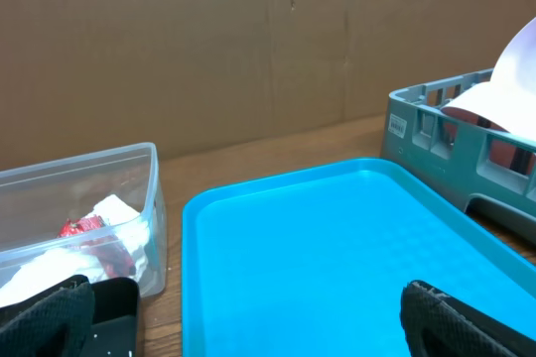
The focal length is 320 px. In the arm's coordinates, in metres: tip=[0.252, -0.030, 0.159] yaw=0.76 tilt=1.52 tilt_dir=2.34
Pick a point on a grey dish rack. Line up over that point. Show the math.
Grey dish rack: at (516, 193)
Where the gripper would land: below the image
Offset right in the image ≈ 0.244 m
Offset up in the image ≈ 0.194 m
Image right, in the arm's axes = (cos(yaw), sin(yaw)) = (cos(0.76), sin(0.76)) = (0.725, 0.689)
Image up, in the arm's axes = (-sin(yaw), cos(yaw)) = (-0.689, 0.725)
Move = offset right * image right + offset up * image up = 0.244 * (0.725, 0.689) + 0.194 * (-0.689, 0.725) = (0.043, 0.309) m
Goal = tip + move = (0.252, -0.030) + (0.043, 0.309) = (0.295, 0.279) m
Distance to move = sqrt(0.043^2 + 0.309^2) = 0.312 m
Lined up already (within 0.02 m)? 0.312 >= 0.02, so no
